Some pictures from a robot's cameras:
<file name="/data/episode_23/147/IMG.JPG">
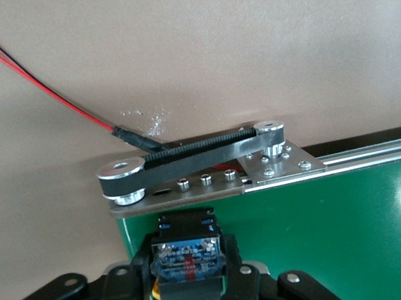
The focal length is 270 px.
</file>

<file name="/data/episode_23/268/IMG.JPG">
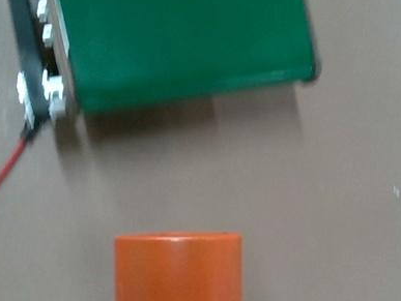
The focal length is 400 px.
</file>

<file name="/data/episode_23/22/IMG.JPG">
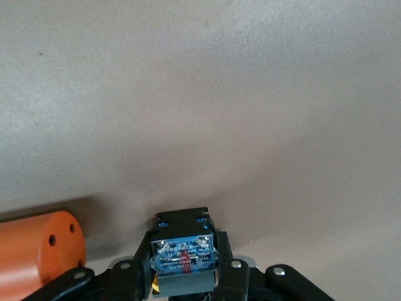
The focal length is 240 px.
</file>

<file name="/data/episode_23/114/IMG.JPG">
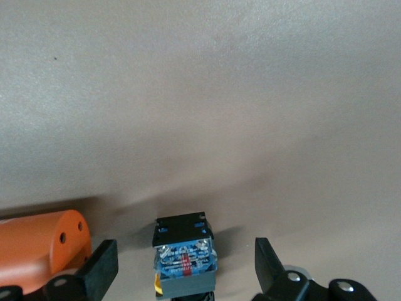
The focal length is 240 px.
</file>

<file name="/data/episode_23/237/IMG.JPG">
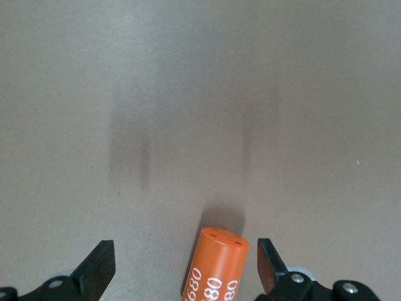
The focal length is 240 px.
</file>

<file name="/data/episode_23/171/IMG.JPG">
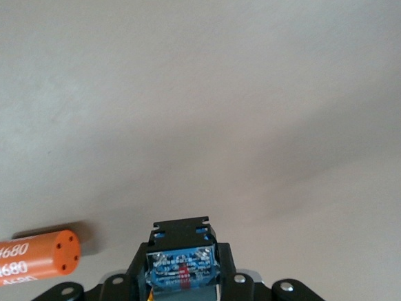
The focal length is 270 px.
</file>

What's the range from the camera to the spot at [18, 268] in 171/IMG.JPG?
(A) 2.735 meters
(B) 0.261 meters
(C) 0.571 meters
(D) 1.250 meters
B

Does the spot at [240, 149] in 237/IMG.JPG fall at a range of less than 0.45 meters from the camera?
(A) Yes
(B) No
A

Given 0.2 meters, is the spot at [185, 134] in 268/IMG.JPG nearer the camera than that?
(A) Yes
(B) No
B

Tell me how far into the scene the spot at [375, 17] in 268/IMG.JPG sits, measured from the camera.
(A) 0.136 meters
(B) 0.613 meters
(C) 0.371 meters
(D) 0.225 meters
C

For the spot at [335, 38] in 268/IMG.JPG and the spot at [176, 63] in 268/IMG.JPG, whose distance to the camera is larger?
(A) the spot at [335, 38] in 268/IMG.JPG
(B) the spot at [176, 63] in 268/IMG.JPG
A

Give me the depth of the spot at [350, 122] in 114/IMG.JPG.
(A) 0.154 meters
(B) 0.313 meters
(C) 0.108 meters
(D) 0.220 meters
A

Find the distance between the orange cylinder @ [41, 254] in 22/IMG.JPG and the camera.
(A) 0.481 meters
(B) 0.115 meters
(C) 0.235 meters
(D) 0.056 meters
B

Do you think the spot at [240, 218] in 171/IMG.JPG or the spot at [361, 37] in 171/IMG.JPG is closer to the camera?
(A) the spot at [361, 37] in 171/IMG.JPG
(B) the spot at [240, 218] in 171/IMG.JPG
A

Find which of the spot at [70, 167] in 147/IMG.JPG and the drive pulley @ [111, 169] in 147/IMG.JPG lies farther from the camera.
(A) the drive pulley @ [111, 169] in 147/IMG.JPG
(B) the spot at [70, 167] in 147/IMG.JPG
B

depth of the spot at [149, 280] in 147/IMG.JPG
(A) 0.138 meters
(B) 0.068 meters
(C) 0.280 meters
A

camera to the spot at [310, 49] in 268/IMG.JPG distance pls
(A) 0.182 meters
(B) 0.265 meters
B

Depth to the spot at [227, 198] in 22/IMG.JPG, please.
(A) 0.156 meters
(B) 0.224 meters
A

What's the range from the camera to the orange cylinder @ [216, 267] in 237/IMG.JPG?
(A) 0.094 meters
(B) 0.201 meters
B

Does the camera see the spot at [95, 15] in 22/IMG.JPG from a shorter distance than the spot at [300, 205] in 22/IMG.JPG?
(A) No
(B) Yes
B

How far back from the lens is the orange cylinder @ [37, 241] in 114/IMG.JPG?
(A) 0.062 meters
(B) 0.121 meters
B

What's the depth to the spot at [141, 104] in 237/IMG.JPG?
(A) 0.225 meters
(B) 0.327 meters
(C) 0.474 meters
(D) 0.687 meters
A

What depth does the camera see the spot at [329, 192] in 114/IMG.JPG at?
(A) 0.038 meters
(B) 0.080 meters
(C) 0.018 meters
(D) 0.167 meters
D

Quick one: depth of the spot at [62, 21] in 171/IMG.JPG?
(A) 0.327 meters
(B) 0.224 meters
B

